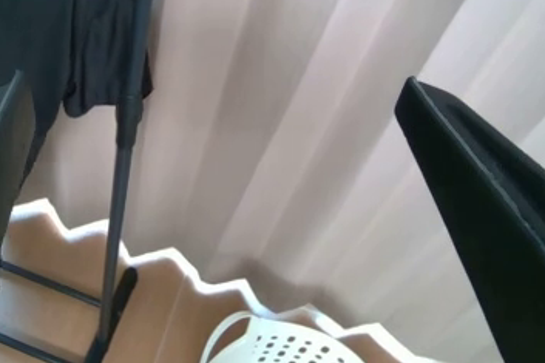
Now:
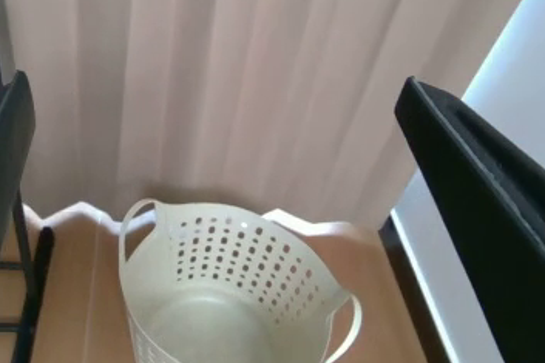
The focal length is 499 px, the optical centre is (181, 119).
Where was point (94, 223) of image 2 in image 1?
[181, 275]
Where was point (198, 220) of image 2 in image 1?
[291, 338]
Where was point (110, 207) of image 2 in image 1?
[202, 267]
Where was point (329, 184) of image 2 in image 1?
[448, 325]
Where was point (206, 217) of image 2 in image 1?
[300, 338]
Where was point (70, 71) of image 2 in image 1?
[202, 139]
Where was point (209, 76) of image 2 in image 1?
[350, 187]
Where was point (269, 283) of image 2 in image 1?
out of view
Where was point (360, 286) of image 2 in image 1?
out of view
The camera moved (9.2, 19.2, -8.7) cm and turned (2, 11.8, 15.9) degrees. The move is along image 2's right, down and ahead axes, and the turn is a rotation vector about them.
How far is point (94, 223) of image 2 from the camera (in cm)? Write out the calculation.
In image 1: (181, 275)
Lens distortion: small
Corrected for the turn = (181, 275) rotated by (-2, -11.8, -15.9) degrees = (124, 304)
Disparity in y = 304 - 223 = 81 px
Pixels from centre = 304 - 119 = 185 px
Depth = (focal length * move down - pixels from centre * move ahead) / disparity = (499 * 19.2 - 185 * (-8.7)) / 81 = (9580.8 - (-1609.5)) / 81 = 11190.3 / 81 = 138.2 cm
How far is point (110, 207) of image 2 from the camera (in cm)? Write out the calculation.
In image 1: (202, 267)
Lens distortion: small
Corrected for the turn = (202, 267) rotated by (-2, -11.8, -15.9) degrees = (143, 289)
Disparity in y = 289 - 207 = 82 px
Pixels from centre = 289 - 119 = 170 px
Depth = (focal length * move down - pixels from centre * move ahead) / disparity = (499 * 19.2 - 170 * (-8.7)) / 82 = (9580.8 - (-1479)) / 82 = 11059.8 / 82 = 134.9 cm
